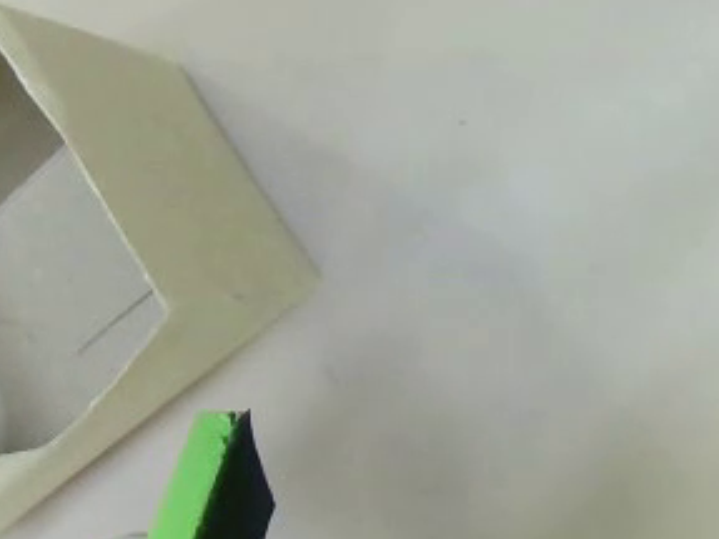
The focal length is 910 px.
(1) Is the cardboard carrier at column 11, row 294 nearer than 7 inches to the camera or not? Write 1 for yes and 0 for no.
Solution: 0
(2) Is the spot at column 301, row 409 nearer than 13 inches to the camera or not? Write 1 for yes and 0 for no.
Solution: 1
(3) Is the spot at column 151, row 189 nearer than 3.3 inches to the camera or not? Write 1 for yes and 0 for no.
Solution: 0
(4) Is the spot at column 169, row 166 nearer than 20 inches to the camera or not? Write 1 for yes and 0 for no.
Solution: 1
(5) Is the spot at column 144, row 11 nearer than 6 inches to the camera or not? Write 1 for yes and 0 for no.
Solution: 0
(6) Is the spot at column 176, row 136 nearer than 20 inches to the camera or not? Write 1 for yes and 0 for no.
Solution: 1
